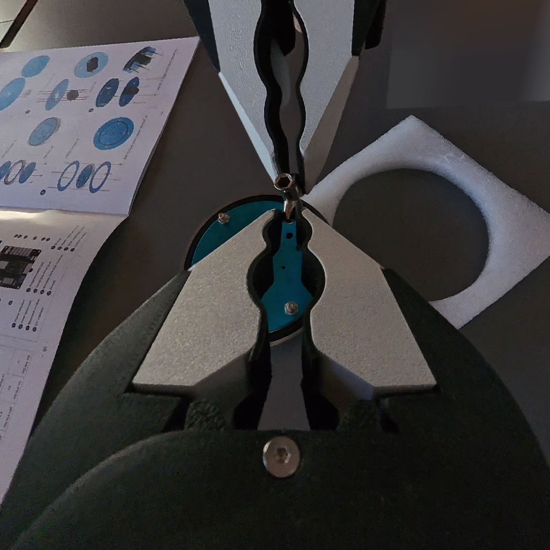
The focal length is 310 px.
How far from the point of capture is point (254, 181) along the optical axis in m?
0.228

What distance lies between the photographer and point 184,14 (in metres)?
0.320

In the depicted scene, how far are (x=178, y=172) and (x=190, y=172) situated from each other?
0.036ft

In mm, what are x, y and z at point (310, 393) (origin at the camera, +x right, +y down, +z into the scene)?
(20, 63, 175)

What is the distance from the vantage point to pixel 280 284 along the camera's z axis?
0.172 m

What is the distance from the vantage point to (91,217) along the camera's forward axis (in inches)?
9.90

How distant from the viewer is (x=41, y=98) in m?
0.323

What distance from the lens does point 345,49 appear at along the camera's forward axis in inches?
4.55

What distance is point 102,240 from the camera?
23.1 centimetres

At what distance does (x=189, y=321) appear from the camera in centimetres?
8.2

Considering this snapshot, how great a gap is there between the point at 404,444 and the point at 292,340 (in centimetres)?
13.3

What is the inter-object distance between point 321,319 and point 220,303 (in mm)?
27

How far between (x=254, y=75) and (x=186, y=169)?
0.133 m

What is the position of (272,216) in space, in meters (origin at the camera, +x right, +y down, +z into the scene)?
(-0.001, -0.024, 0.122)

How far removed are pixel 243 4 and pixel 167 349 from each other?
13.8 cm

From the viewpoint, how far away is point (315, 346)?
0.243ft

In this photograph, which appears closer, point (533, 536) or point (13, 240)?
point (533, 536)

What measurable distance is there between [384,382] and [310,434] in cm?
2.0

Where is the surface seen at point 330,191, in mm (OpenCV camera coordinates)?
(37, -55, 199)
